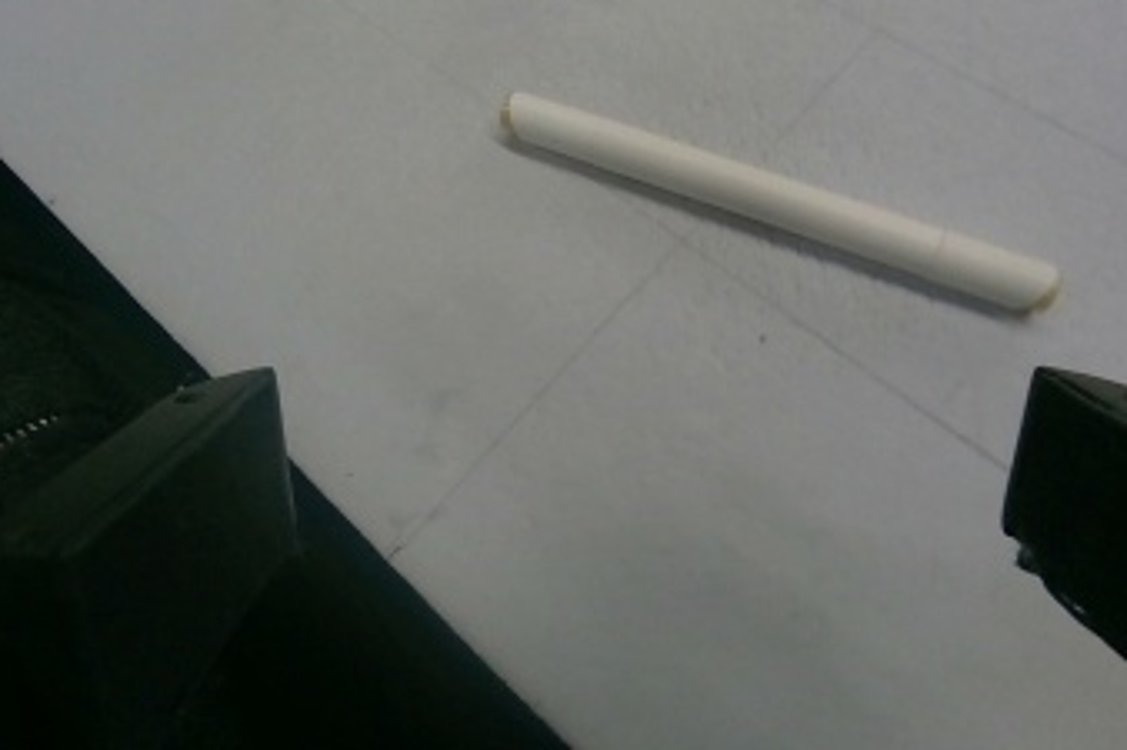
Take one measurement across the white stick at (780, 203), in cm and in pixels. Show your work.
Physical size ≈ 14.8 cm
Edges: (502, 110), (1055, 295)
Apparent size = √((1055 − 502)² + (295 − 110)²) = 583 px
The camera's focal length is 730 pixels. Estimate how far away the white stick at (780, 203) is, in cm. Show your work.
Depth = focal length × physical size ÷ apparent size = 730 × 14.8 ÷ 583 = 18.5 cm
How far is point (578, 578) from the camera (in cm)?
16.7
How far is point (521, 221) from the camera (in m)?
0.201
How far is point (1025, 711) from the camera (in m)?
0.149
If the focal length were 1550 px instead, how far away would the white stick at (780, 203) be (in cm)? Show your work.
Depth = focal length × physical size ÷ apparent size = 1550 × 14.8 ÷ 583 = 39.3 cm
